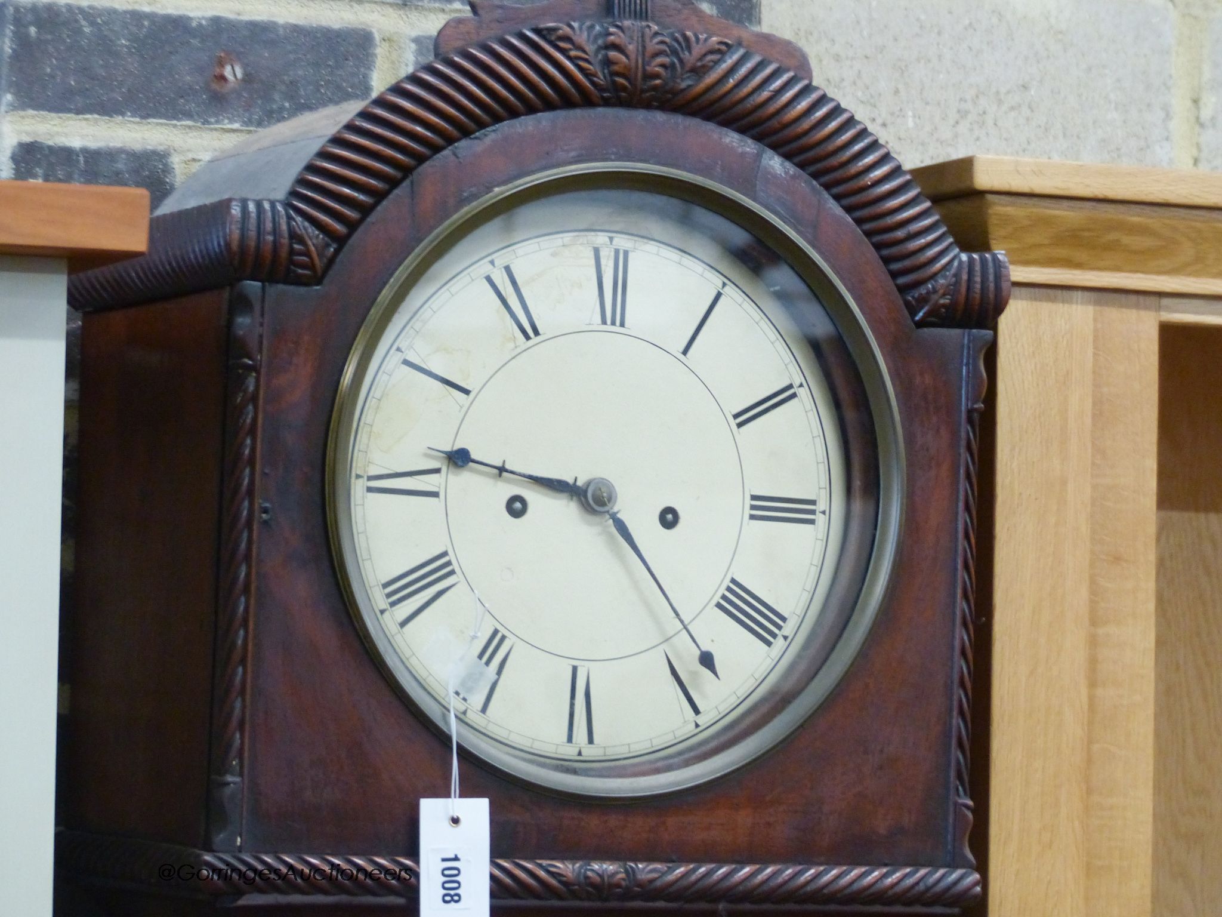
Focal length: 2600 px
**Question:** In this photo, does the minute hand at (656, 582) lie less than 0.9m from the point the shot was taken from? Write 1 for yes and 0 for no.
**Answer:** 0

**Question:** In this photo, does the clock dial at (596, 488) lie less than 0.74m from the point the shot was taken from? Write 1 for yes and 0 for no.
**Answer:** 0

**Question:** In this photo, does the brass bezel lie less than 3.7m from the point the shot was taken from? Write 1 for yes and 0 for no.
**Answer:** 1

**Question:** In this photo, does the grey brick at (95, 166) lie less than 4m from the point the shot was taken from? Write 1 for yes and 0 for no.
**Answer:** 1

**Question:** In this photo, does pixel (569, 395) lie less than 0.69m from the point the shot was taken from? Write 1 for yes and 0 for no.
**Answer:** 0

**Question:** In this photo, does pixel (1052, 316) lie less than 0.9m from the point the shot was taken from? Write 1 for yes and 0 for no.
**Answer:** 0

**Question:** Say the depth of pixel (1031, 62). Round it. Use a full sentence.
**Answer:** In camera coordinates, pixel (1031, 62) has a depth of 2.0m.

